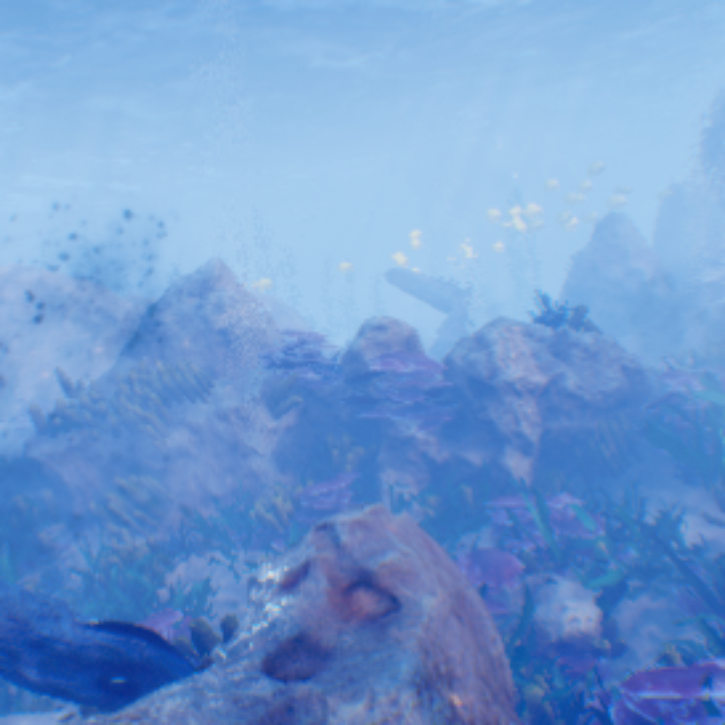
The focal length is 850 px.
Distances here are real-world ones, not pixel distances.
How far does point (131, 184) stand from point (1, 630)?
5406cm

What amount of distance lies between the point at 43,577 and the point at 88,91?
25006 millimetres

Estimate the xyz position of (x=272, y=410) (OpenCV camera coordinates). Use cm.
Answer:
(-141, 68, 1264)

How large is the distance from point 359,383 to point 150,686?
630 centimetres

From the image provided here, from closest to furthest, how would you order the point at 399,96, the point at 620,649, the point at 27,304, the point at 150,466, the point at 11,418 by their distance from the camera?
the point at 620,649
the point at 150,466
the point at 11,418
the point at 27,304
the point at 399,96

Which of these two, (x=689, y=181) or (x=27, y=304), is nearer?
(x=27, y=304)

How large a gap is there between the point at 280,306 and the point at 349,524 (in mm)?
17600

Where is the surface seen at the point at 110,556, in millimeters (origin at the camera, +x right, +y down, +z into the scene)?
(-3442, 2583, 11275)

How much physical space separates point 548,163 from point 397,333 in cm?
4868

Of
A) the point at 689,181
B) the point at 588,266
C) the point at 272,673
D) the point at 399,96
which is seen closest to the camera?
the point at 272,673

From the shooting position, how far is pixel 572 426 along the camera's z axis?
39.2ft

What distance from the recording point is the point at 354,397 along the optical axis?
1184cm

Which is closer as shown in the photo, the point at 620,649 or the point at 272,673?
the point at 272,673

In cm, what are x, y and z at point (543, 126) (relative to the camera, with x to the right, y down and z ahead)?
(1132, -1546, 5602)

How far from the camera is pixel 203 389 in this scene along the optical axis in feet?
43.2

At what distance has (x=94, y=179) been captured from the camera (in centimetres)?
5252

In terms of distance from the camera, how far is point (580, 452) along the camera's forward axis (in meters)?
12.2

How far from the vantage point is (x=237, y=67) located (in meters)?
31.3

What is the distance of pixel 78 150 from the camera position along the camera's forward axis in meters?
42.5

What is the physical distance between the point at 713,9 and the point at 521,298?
14.5m

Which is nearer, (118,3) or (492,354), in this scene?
(492,354)

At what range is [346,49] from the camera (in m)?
31.1

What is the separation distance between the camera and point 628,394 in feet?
40.6
